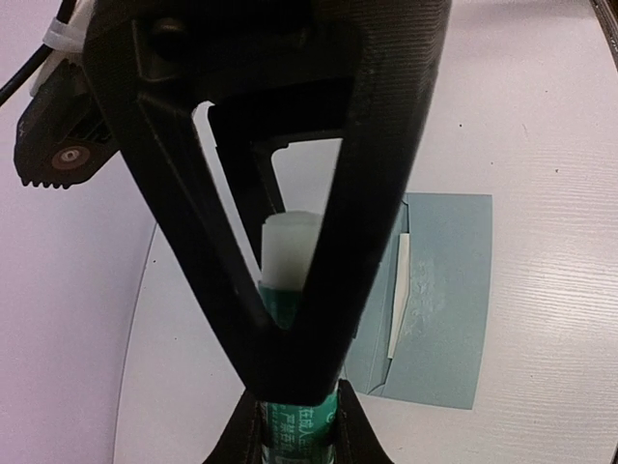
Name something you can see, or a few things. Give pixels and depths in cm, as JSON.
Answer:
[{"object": "glue stick", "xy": [290, 253], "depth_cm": 6.9}, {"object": "pale strip", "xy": [400, 290], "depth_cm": 32.7}]

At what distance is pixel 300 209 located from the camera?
416 millimetres

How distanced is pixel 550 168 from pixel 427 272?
18.2 cm

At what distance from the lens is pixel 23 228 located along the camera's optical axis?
363 mm

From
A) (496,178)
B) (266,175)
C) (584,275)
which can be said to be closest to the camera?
(266,175)

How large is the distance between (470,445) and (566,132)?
350 mm

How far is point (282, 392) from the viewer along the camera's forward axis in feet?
0.22

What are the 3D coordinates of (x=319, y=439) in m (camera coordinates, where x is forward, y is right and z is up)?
(0.068, 0.005, -0.051)

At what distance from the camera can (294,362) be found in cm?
6.3

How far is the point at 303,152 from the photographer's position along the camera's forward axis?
17.34 inches

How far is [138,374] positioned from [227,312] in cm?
54.2

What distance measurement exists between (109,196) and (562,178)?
63.8 cm

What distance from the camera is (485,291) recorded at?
0.28 m

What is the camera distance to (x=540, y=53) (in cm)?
31.2

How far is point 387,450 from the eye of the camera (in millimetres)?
280

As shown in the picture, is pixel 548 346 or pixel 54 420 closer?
pixel 548 346

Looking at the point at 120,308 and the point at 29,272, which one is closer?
the point at 29,272

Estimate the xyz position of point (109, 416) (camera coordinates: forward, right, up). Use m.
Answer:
(0.478, -0.359, -0.357)
